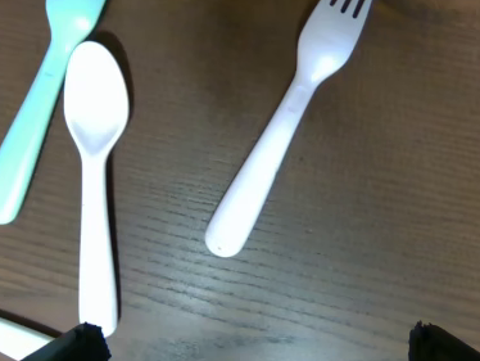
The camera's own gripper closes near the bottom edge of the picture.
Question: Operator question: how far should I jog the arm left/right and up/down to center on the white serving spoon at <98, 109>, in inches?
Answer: Left by 3.0 inches, up by 0.8 inches

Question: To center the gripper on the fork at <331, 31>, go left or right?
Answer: Right

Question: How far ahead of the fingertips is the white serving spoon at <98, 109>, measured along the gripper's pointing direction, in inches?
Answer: 5.3 inches

